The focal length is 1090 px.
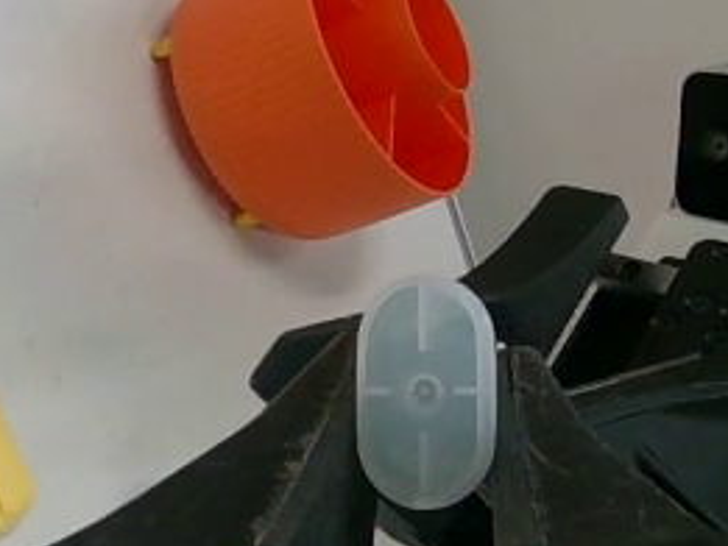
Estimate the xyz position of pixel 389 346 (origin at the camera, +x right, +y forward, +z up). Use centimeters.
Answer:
(0.3, 12.3, -0.8)

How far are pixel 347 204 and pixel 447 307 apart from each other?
0.38m

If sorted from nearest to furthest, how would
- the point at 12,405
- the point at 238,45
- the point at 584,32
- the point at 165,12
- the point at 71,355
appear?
1. the point at 12,405
2. the point at 71,355
3. the point at 238,45
4. the point at 165,12
5. the point at 584,32

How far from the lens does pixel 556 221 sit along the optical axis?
0.27 metres

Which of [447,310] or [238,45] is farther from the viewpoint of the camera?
[238,45]

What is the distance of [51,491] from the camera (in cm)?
38.4

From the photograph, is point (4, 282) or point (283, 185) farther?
point (283, 185)

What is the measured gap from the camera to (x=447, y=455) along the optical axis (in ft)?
0.39

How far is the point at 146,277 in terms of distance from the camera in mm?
462

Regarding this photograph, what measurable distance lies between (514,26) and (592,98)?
90 millimetres

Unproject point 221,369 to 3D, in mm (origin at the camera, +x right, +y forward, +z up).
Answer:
(-61, 485, -41)

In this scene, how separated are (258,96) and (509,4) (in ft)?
1.50

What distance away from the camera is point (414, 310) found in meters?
0.12

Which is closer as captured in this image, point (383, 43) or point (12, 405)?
point (12, 405)

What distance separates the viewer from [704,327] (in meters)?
0.25

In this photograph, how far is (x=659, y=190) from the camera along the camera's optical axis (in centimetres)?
83.0

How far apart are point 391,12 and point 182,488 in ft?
1.36

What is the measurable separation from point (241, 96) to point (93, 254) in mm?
96

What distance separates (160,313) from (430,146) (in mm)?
179

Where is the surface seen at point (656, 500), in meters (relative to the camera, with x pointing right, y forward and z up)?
(0.024, 0.089, -0.019)

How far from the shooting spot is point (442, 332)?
0.404 feet

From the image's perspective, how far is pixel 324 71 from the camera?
1.499ft

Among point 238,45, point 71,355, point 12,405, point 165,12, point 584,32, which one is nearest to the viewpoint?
point 12,405
